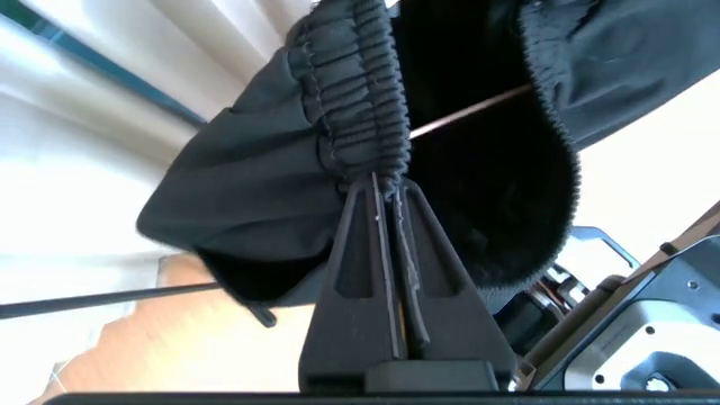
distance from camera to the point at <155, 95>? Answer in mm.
749 mm
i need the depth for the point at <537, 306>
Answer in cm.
92.0 cm
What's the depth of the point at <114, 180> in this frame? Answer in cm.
83.2 cm
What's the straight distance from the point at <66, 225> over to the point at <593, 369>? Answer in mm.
981 mm
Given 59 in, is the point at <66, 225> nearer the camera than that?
Yes
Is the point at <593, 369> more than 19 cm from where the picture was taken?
Yes
